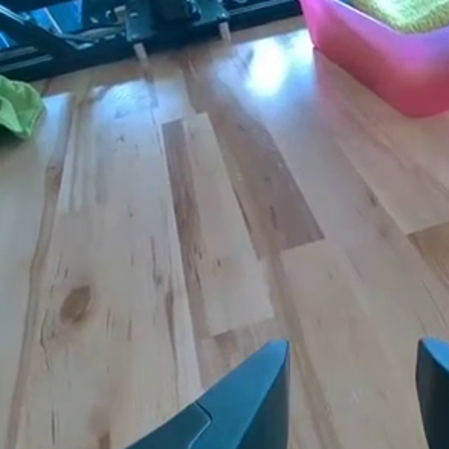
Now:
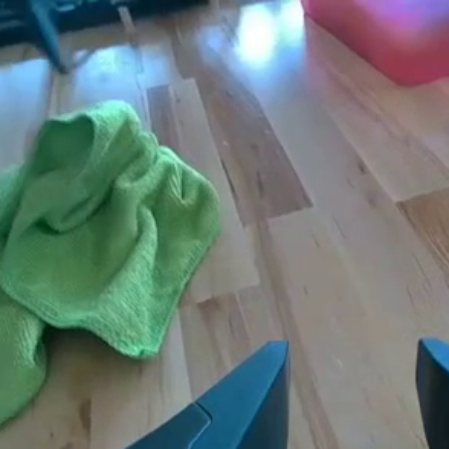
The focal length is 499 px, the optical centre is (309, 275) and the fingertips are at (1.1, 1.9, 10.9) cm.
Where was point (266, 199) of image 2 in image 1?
[279, 231]
